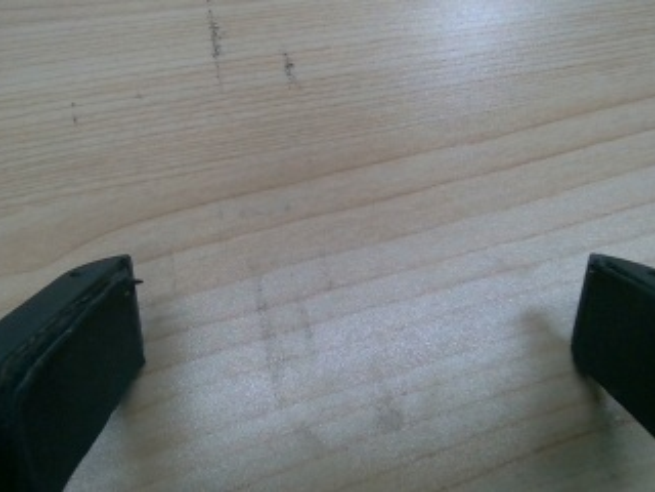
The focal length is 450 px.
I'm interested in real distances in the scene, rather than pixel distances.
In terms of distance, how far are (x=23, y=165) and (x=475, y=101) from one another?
128mm

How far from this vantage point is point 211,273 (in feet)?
0.341

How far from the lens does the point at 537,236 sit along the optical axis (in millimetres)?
111

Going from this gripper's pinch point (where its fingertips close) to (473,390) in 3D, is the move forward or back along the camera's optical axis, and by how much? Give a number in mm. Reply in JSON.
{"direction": "back", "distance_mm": 20}

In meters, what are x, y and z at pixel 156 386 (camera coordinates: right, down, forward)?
(-0.036, 0.030, 0.092)

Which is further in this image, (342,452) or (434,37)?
(434,37)

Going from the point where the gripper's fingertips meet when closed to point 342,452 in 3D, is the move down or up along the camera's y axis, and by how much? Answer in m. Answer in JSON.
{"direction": "down", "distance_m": 0.033}

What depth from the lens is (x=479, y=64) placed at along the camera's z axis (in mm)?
137

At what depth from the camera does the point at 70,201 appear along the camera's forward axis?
0.367ft

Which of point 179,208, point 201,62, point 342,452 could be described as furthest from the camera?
point 201,62

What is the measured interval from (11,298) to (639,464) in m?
0.138

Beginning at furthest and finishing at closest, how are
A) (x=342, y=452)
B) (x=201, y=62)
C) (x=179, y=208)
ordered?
(x=201, y=62) → (x=179, y=208) → (x=342, y=452)

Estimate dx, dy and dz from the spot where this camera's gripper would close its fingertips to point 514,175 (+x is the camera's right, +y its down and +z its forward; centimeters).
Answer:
(4.4, -2.6, 0.5)

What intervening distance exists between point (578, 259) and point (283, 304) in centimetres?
7.1

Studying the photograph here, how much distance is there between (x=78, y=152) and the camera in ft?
0.390

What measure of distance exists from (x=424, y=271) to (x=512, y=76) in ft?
0.235

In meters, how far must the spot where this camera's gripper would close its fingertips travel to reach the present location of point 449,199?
0.032

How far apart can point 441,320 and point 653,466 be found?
0.157 ft

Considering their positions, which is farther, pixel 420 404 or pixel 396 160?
pixel 396 160

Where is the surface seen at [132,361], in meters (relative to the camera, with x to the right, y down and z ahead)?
(-0.038, 0.022, 0.084)

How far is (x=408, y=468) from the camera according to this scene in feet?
0.285

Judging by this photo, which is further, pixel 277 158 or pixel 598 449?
pixel 277 158

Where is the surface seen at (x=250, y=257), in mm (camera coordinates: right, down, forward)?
(-19, 3, 106)

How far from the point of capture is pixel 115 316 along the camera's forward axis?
0.074 m

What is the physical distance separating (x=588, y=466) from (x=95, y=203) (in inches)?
4.94

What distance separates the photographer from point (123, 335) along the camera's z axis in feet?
0.251

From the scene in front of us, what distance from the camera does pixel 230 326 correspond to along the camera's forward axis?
0.323 feet
